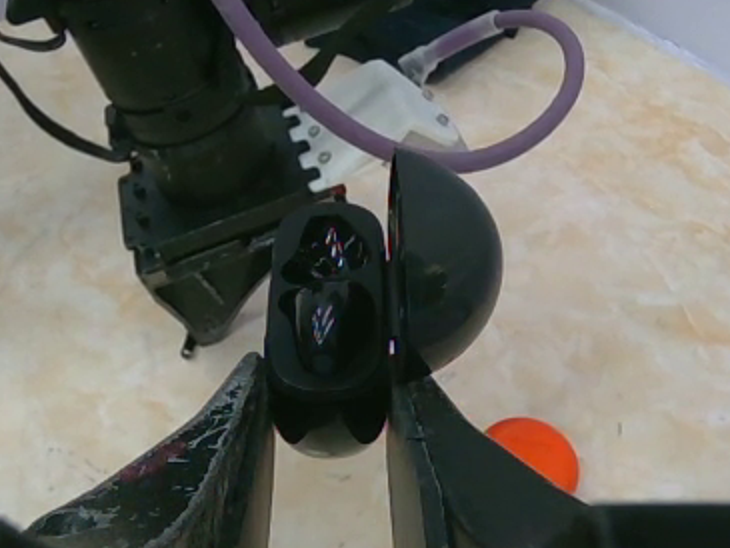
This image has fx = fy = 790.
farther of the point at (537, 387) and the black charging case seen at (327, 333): point at (537, 387)
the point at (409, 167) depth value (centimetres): 13.2
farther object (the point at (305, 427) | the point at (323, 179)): point at (323, 179)
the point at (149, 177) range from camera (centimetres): 35.2
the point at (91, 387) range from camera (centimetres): 40.0
